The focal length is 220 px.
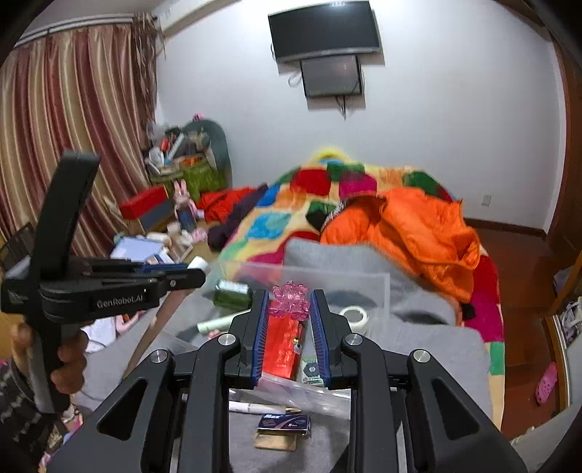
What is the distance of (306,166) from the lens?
87.1 cm

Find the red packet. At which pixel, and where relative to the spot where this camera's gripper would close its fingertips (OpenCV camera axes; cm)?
(282, 346), offset (-0.6, 8.3, 10.9)

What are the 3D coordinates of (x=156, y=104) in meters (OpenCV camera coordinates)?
(-1.334, -1.408, 1.715)

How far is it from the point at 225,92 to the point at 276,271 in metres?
1.829

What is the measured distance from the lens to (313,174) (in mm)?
827

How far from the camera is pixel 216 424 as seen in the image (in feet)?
0.137

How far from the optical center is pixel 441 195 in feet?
2.127

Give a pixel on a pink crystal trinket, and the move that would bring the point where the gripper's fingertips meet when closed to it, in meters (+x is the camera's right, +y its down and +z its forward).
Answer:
(290, 301), offset (0.001, -0.004, -0.011)

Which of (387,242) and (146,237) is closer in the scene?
(387,242)

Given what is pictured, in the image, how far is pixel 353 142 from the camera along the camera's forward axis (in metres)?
1.474

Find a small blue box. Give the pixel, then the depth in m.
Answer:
(284, 424), 0.162 m

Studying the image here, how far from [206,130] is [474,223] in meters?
2.401

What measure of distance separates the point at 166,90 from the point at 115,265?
2.342m

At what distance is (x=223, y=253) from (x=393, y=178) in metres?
0.684

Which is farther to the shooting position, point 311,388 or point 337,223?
point 337,223

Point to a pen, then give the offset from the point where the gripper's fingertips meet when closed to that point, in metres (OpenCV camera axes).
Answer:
[255, 408], offset (-0.033, 0.136, 0.056)

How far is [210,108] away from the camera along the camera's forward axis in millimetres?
1641

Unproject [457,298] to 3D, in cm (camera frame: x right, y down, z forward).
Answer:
(32.9, 10.9, 33.1)

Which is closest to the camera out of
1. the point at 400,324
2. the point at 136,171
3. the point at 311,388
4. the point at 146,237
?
the point at 311,388

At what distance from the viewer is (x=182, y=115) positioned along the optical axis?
174.6 cm

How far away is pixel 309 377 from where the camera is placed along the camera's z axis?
0.701 feet
